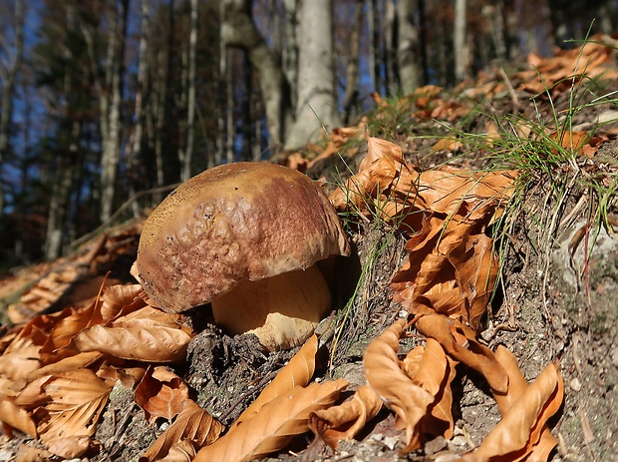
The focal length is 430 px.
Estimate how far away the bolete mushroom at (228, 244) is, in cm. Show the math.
Endpoints: (140, 232), (330, 302)
Actual span ~ 11.7 cm
Span in the image = sqrt((330 - 140)**2 + (302 - 232)**2) = 202 px
Depth = focal length * actual span / span in the image = 430 * 11.7 / 202 = 24.9 cm
